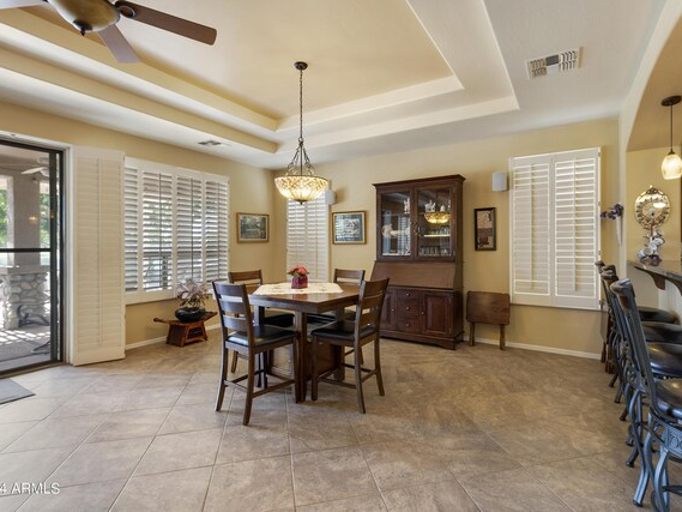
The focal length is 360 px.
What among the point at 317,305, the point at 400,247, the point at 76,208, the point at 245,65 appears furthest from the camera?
the point at 400,247

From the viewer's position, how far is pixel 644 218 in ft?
11.2

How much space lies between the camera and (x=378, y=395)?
309 cm

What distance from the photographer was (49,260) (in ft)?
13.4

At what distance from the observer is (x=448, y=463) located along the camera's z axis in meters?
2.12

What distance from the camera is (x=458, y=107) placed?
390cm

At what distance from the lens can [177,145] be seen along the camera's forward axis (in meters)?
5.02

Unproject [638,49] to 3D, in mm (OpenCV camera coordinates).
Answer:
(2183, -1513, 2516)

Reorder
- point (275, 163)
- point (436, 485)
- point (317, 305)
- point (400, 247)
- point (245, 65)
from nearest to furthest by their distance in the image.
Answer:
1. point (436, 485)
2. point (317, 305)
3. point (245, 65)
4. point (400, 247)
5. point (275, 163)

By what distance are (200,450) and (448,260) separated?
3417 millimetres

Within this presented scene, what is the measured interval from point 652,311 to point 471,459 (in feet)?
6.82

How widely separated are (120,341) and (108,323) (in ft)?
0.82

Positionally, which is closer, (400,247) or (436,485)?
(436,485)

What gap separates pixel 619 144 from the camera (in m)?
3.78

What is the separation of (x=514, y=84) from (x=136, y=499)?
4006mm

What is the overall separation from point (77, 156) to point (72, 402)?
253 cm

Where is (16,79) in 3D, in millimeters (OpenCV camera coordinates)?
(-2671, -1453, 3068)

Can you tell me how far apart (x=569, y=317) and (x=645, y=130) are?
2109 mm

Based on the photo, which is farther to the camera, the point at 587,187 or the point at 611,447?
the point at 587,187

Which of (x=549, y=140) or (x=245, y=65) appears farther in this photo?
(x=549, y=140)

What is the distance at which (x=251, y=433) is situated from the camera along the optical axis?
2.53 m

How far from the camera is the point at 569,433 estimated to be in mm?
2397

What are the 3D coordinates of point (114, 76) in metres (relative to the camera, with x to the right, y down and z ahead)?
(-2.04, -1.62, 3.31)
